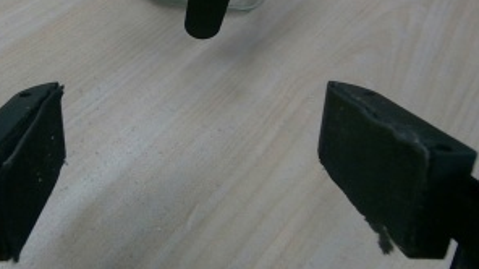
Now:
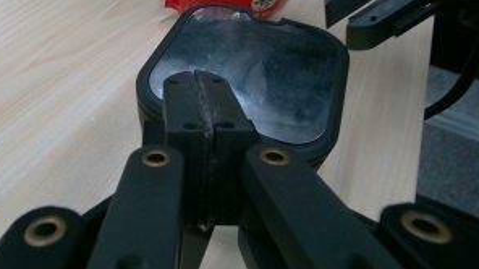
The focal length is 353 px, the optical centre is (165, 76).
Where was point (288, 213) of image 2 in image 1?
on the gripper
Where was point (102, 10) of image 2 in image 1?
out of view
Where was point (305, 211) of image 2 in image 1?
on the gripper
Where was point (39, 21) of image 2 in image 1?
out of view
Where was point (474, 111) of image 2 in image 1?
out of view
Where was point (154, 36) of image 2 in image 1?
out of view
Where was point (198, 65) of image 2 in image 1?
out of view
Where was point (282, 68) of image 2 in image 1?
out of view
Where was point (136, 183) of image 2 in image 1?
on the gripper
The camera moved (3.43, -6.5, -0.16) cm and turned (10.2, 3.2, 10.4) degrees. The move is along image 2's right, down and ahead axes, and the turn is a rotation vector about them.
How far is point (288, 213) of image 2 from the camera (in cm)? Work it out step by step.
In image 1: it moves with the camera, so can't triangulate
Depth by eye ≈ 5.5 cm
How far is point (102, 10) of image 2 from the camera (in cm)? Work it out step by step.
In image 1: out of view, so can't triangulate
Depth by eye ≈ 32.1 cm
